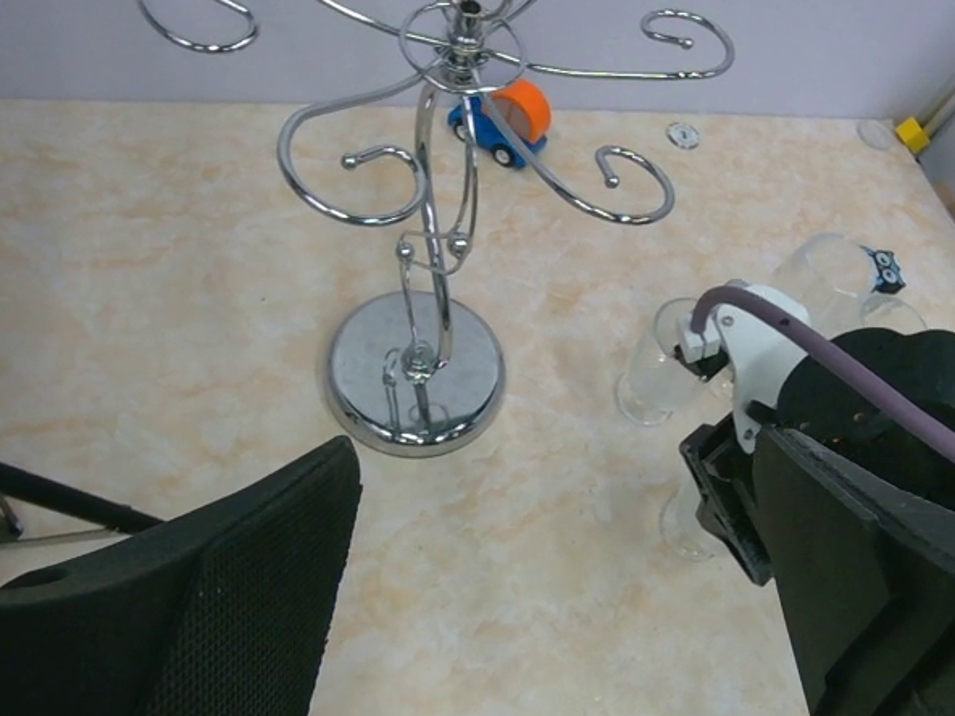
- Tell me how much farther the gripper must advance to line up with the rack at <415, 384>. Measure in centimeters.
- 26 cm
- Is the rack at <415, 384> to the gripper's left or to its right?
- left
